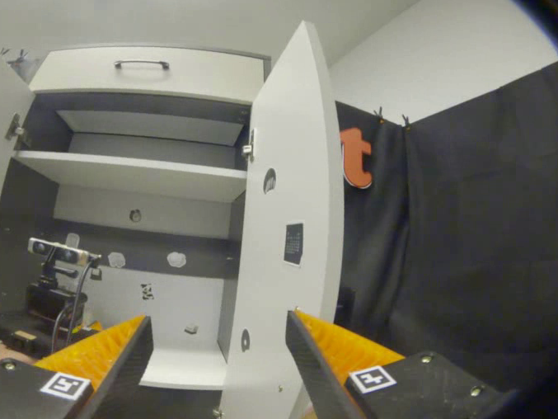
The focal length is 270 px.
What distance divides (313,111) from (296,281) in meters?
0.18

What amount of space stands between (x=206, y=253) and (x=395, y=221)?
0.78m

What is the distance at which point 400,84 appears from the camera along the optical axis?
4.820 feet

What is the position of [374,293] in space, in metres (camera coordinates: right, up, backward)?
(0.397, -0.366, -0.959)

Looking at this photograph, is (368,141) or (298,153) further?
(368,141)

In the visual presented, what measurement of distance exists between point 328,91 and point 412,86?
63.89 inches

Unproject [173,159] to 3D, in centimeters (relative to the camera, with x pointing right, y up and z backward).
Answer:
(-28.5, 15.8, -67.1)

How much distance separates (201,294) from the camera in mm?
641

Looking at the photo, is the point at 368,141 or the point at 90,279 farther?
the point at 368,141

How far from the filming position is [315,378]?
3.71 inches

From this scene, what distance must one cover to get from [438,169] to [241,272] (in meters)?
1.02

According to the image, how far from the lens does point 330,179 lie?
8.04 inches

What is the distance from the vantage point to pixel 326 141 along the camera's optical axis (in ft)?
0.69

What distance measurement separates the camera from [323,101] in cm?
22.0

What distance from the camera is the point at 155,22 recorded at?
1485 mm

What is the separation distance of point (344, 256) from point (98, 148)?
901 mm

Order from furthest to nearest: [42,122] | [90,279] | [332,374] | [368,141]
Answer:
1. [368,141]
2. [90,279]
3. [42,122]
4. [332,374]

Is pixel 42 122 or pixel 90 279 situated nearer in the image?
pixel 42 122

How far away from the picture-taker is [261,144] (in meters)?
0.40

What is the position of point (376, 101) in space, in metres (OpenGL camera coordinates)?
(0.737, 0.839, -1.654)

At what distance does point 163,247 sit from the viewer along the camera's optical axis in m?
0.62

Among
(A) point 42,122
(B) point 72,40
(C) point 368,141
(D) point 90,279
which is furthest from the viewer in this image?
(B) point 72,40

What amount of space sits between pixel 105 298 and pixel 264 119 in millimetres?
614
